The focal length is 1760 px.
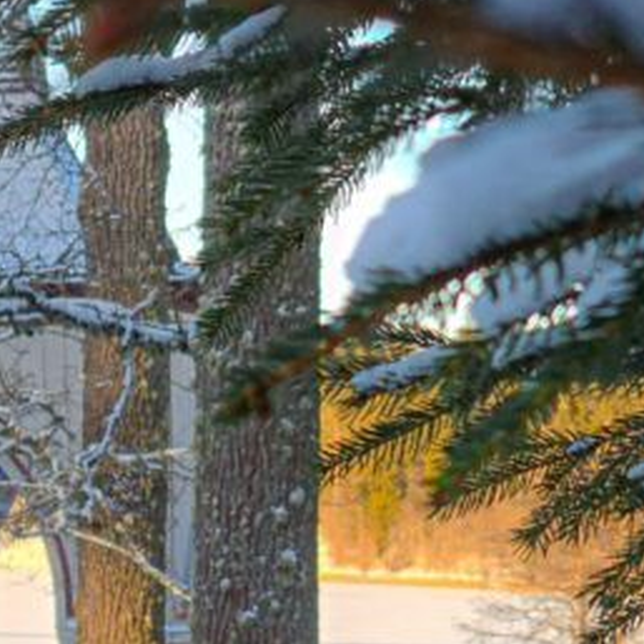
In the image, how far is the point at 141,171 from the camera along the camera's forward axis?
10093 millimetres

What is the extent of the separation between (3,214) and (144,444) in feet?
5.80

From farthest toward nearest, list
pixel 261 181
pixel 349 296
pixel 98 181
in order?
1. pixel 98 181
2. pixel 261 181
3. pixel 349 296

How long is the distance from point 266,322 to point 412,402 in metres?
5.47

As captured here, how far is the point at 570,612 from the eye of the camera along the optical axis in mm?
22639

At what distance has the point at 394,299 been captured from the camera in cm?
60

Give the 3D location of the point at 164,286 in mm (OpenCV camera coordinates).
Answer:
(-853, -191, 9513)

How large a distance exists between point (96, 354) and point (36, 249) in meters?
1.84

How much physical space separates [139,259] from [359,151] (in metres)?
9.44

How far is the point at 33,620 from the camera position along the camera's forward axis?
46336 mm

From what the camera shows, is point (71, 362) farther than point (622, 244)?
Yes

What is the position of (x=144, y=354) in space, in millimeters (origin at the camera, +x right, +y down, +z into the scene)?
(-1106, 200, 10917)

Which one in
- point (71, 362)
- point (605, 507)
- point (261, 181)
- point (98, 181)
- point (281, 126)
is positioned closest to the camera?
point (261, 181)

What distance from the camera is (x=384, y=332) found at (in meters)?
1.52

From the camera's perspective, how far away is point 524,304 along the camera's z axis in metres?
0.73

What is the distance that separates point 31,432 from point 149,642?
1698 millimetres

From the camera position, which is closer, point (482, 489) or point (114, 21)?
point (114, 21)

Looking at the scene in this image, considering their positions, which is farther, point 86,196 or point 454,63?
point 86,196

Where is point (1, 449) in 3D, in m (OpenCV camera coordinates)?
(-1.98, 0.78, 10.74)

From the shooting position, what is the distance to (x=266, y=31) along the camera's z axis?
3.03ft

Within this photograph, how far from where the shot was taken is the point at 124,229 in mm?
10216

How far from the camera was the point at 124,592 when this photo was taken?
10800mm

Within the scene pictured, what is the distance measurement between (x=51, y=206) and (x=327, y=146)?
484 inches
